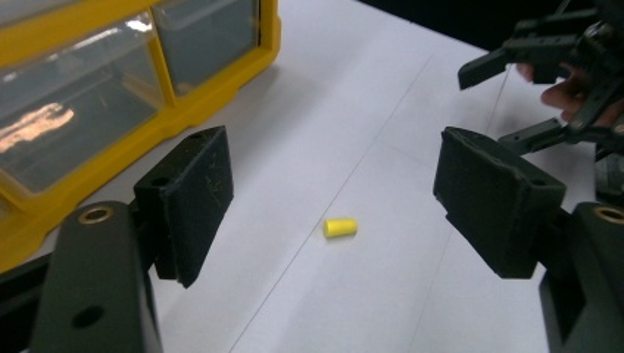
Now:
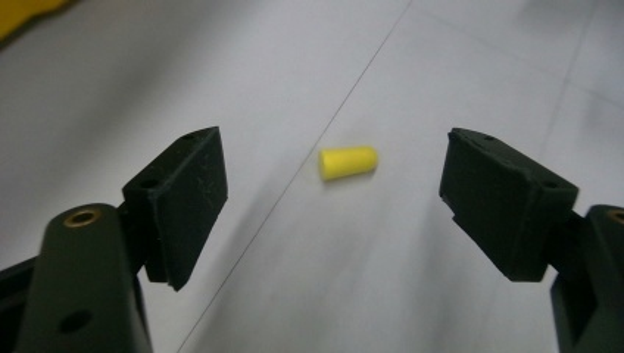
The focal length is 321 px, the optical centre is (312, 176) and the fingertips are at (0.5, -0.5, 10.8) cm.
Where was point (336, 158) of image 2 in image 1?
[334, 223]
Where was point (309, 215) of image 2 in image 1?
[318, 257]
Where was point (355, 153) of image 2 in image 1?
[345, 222]
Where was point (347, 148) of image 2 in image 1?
[340, 219]
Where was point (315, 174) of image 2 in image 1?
[321, 234]
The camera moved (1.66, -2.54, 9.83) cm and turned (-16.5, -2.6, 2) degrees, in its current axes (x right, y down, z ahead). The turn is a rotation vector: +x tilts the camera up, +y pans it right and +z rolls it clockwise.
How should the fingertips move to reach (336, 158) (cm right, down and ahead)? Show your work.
Same point in image 1: (334, 223)
Lens distortion: small
Without the rotation = (334, 223) rotated by (16.5, 2.6, -2) degrees = (349, 129)
Shift in y = 129 - 158 = -29 px
Pixels from centre = 129 - 176 = -47 px
Depth = (focal length * move down - pixels from centre * move ahead) / shift = (321 * (-2.54) - (-47) * 9.83) / (-29) = (-815.34 - (-462.01)) / (-29) = -353.33 / (-29) = 12.2 cm
Right of the camera = (x - centre x) * depth / focal length = (336 - 312) * 12.2 / 321 = 0.9 cm
Down from the camera = (y - centre y) * depth / focal length = (158 - 176) * 12.2 / 321 = -0.7 cm
From the fingertips = (right, down, depth) - fingertips = (0.9, -0.7, 12.2) - (0.5, -0.5, 10.8) = (0.4, -0.2, 1.4) cm
Would closing now pinch that exact spot? maybe
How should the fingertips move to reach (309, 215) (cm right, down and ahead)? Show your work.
Same point in image 1: (318, 257)
Lens distortion: small
Without the rotation = (318, 257) rotated by (16.5, 2.6, -2) degrees = (333, 162)
Shift in y = 162 - 215 = -53 px
Pixels from centre = 162 - 176 = -14 px
Depth = (focal length * move down - pixels from centre * move ahead) / shift = (321 * (-2.54) - (-14) * 9.83) / (-53) = (-815.34 - (-137.62)) / (-53) = -677.72 / (-53) = 12.8 cm
Right of the camera = (x - centre x) * depth / focal length = (309 - 312) * 12.8 / 321 = -0.1 cm
Down from the camera = (y - centre y) * depth / focal length = (215 - 176) * 12.8 / 321 = 1.6 cm
From the fingertips = (right, down, depth) - fingertips = (-0.1, 1.6, 12.8) - (0.5, -0.5, 10.8) = (-0.6, 2.1, 2.0) cm
Would closing now pinch that exact spot? no
